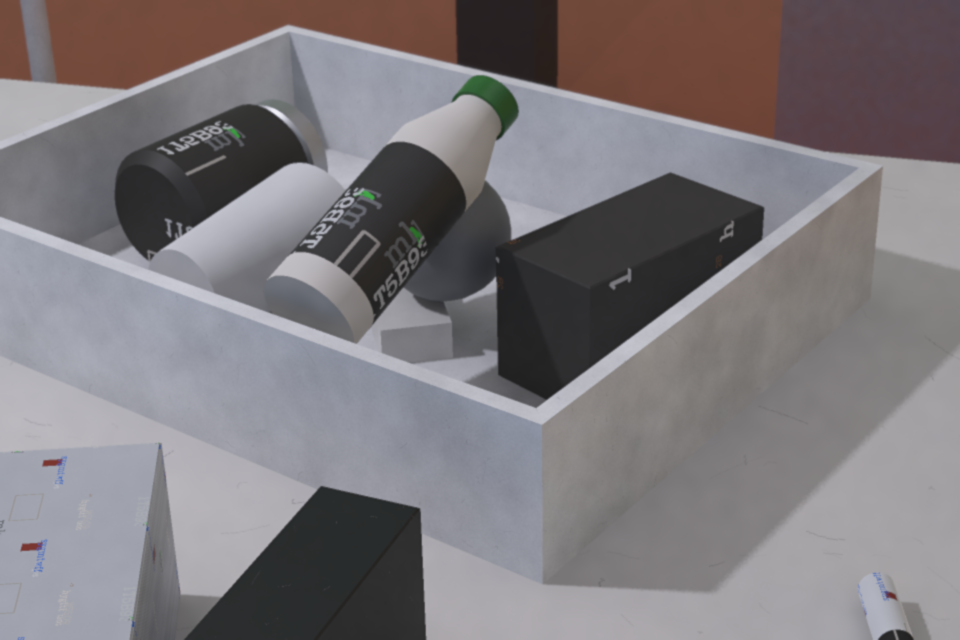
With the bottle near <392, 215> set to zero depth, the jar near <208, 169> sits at 15.0 centimetres.
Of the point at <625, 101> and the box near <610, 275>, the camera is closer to the box near <610, 275>.
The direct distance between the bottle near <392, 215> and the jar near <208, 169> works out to 18.5 centimetres.
